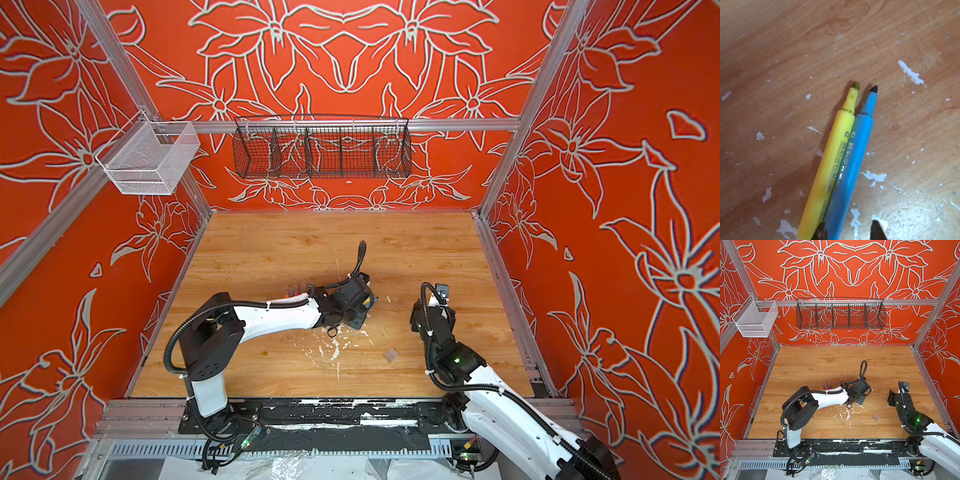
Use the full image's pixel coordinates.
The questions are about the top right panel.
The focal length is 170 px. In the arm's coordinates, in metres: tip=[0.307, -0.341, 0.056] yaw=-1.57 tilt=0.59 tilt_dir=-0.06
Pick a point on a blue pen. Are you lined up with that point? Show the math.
Blue pen: at (851, 162)
Spot straight below the gripper: (842, 214)
Error right in the image: about 0.006 m
Error up in the image: about 0.036 m
Image right, in the arm's axes = (cos(yaw), sin(yaw)) = (cos(-1.57), sin(-1.57)) = (0.001, -1.000)
Image up, in the arm's axes = (-sin(yaw), cos(yaw)) = (1.000, 0.001)
Move = error right * image right + error up * image up = 0.006 * (0.001, -1.000) + 0.036 * (1.000, 0.001) = (0.036, -0.006) m
New position = tip + move = (0.307, -0.341) + (0.036, -0.006) = (0.343, -0.347) m
Length of the move = sqrt(0.036^2 + (-0.006)^2) = 0.036 m
Lined up (within 0.02 m)? 0.036 >= 0.02, so no
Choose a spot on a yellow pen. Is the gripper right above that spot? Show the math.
Yellow pen: at (830, 167)
Spot straight below the gripper: (842, 214)
Error right in the image: about -0.010 m
Error up in the image: about 0.032 m
Image right, in the arm's axes = (cos(yaw), sin(yaw)) = (cos(-1.57), sin(-1.57)) = (0.001, -1.000)
Image up, in the arm's axes = (-sin(yaw), cos(yaw)) = (1.000, 0.001)
Move = error right * image right + error up * image up = -0.010 * (0.001, -1.000) + 0.032 * (1.000, 0.001) = (0.032, 0.010) m
New position = tip + move = (0.307, -0.341) + (0.032, 0.010) = (0.339, -0.331) m
Length of the move = sqrt(0.032^2 + 0.010^2) = 0.034 m
Lined up (within 0.02 m)? 0.034 >= 0.02, so no
